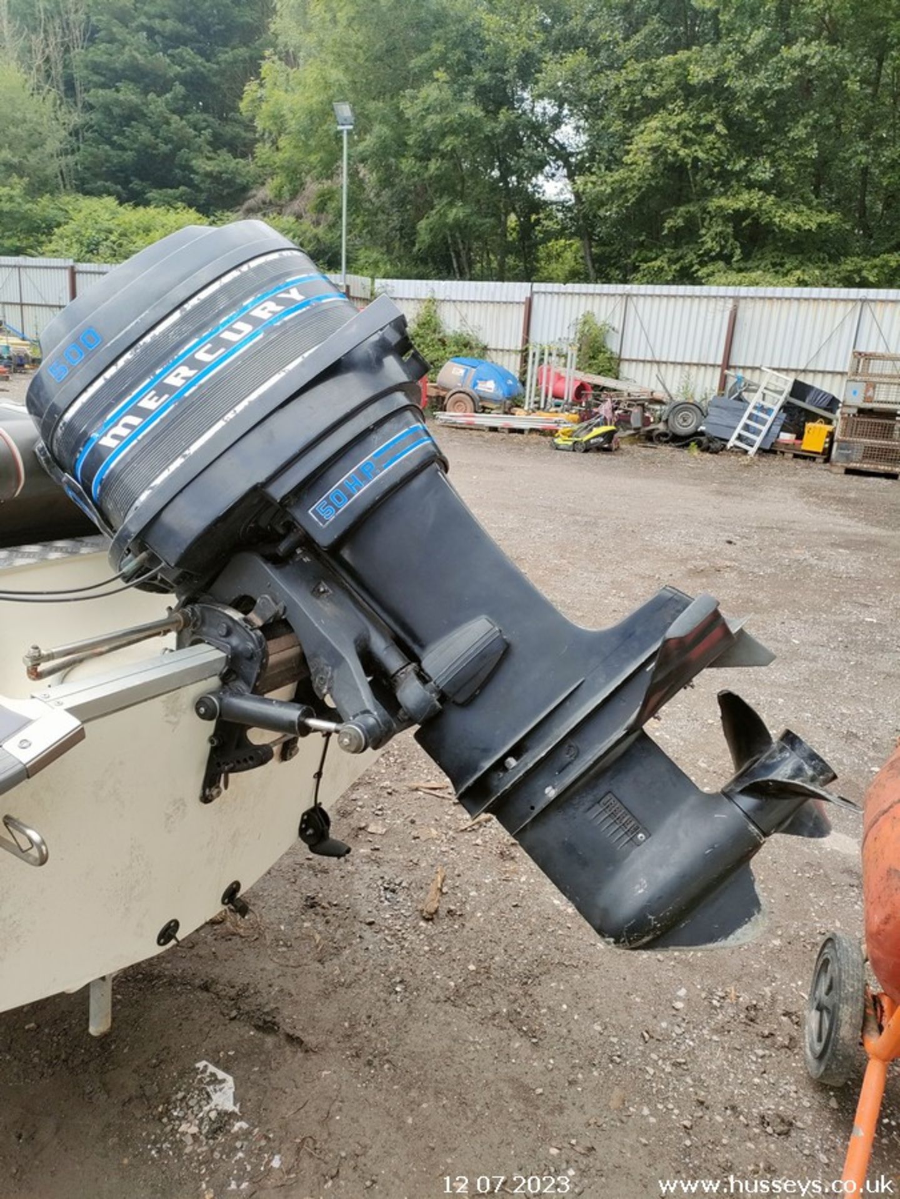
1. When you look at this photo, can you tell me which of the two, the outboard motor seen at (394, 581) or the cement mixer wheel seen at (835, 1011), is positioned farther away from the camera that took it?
The cement mixer wheel.
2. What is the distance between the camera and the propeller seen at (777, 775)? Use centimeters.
169 cm.
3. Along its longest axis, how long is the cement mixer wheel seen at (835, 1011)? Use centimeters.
28 cm.
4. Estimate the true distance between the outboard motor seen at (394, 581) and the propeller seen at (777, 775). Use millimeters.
625 mm.
